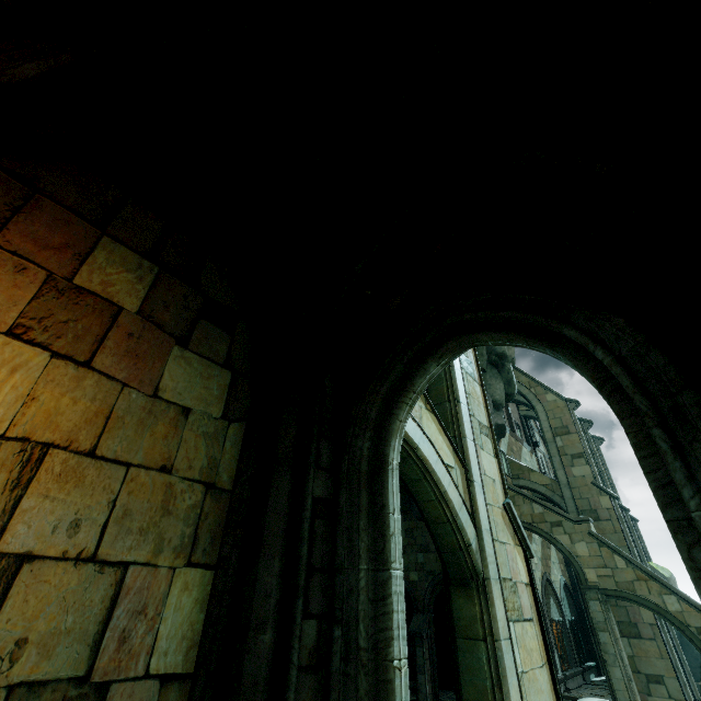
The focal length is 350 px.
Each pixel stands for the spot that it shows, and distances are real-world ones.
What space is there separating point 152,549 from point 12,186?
3.60m

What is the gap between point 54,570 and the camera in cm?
260

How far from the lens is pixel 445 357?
15.0 feet

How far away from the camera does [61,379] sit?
3.05 meters

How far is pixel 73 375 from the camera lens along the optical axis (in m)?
3.13

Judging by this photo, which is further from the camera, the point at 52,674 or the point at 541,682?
the point at 541,682

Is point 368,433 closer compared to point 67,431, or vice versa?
point 67,431

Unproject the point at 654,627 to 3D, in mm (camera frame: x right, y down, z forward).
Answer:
(15135, 13772, 17453)

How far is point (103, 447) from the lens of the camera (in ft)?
10.2

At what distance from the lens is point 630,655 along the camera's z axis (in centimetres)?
1753

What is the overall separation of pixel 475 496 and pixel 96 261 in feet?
23.6

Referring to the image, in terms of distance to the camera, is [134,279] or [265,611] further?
[134,279]

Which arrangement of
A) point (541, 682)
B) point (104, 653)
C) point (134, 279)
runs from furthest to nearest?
point (541, 682) → point (134, 279) → point (104, 653)

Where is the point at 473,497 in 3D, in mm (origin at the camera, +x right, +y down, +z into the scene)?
(2428, 2903, 6906)

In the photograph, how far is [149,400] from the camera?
3559 millimetres

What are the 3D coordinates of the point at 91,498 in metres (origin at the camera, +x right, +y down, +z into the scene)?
(-2.16, 1.23, 2.92)

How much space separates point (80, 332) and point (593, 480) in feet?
87.4

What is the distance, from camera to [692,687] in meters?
18.5

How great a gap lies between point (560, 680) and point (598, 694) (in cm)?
258

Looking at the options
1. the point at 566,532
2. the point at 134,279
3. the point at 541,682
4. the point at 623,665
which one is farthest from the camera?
the point at 566,532

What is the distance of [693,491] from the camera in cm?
231

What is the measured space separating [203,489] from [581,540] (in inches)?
815

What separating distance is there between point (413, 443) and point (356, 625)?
297 cm
